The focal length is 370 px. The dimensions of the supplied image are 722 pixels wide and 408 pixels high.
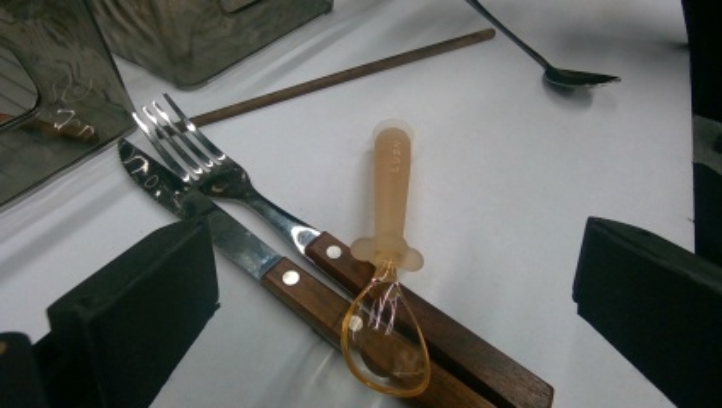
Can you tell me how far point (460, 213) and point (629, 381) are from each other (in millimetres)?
88

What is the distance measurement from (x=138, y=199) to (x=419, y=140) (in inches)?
5.55

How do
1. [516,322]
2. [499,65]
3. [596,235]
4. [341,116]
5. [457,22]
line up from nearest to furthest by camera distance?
[596,235] < [516,322] < [341,116] < [499,65] < [457,22]

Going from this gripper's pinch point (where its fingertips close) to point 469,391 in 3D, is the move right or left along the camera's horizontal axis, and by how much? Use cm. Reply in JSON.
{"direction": "right", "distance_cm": 2.3}

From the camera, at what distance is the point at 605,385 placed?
0.130 meters

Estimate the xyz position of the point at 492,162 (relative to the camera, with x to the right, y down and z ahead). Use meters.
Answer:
(0.071, -0.022, 0.199)

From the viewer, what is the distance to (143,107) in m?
0.184

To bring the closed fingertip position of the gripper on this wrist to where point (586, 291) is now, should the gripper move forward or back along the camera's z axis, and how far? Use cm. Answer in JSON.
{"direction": "back", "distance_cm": 3.6}

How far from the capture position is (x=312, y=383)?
121 millimetres

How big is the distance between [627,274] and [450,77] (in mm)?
205

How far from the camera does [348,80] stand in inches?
9.20

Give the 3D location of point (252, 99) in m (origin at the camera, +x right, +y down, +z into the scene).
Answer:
(-0.061, -0.059, 0.209)

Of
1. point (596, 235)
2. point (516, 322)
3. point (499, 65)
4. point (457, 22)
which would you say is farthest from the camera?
point (457, 22)

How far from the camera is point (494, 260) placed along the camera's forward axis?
0.159 meters

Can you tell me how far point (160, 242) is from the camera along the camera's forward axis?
70 millimetres

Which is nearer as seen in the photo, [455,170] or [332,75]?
[455,170]

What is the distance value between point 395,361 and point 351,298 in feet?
0.100

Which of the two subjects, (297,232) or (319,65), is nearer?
(297,232)

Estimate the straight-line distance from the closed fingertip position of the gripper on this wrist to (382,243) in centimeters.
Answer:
2.4

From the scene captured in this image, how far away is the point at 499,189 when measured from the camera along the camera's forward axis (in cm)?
18.7

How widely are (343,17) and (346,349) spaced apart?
25.7 cm

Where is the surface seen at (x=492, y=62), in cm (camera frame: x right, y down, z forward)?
(9.5, -10.3, 26.7)

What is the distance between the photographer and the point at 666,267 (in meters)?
0.062

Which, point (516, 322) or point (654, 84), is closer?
point (516, 322)

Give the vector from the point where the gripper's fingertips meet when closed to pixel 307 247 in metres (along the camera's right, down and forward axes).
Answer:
(-0.031, 0.010, 0.032)

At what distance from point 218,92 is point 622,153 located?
0.238m

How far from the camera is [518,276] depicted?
0.155 meters
